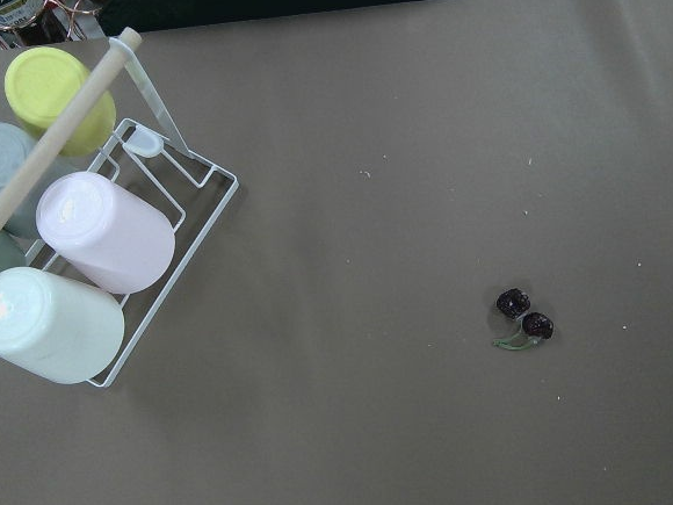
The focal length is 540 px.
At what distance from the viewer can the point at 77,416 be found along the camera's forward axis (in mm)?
469

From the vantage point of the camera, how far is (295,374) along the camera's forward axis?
485 mm

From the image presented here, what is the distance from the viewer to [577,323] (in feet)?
1.67

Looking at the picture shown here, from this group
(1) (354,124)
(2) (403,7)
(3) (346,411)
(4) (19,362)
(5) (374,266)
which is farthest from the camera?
(2) (403,7)

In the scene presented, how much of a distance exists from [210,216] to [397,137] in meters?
0.20

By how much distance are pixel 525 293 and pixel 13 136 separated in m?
0.43

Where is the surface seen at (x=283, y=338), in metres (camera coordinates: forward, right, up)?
(0.493, -0.048, -0.079)

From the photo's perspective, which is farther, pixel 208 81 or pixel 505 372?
pixel 208 81

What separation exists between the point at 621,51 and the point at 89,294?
1.894 feet

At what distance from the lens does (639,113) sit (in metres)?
0.57

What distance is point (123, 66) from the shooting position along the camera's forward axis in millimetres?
372

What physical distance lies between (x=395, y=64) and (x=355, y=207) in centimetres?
16.5

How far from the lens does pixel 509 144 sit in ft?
1.81

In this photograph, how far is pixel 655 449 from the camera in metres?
0.48

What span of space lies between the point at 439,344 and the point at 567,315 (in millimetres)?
126

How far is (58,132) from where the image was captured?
0.35 metres

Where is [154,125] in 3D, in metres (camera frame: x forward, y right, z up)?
(0.542, -0.183, 0.127)

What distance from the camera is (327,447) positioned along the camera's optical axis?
0.47 meters

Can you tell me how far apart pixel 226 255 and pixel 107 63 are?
0.20 metres

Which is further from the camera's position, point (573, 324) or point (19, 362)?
point (573, 324)

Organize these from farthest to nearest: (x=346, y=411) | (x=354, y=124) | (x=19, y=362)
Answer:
(x=354, y=124) → (x=346, y=411) → (x=19, y=362)

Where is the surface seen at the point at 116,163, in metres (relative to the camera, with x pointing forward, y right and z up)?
(0.529, -0.217, 0.088)

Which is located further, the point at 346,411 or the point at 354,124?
the point at 354,124
